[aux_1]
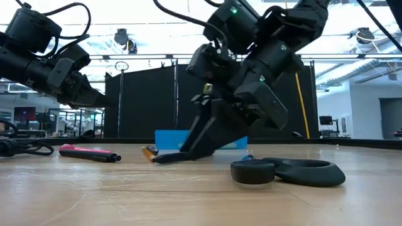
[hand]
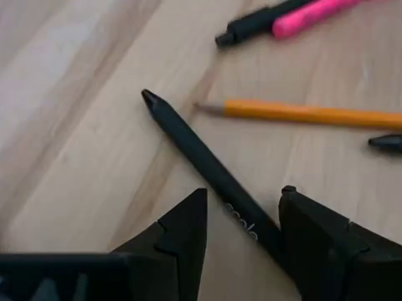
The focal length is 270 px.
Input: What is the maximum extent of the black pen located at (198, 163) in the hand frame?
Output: 90 mm
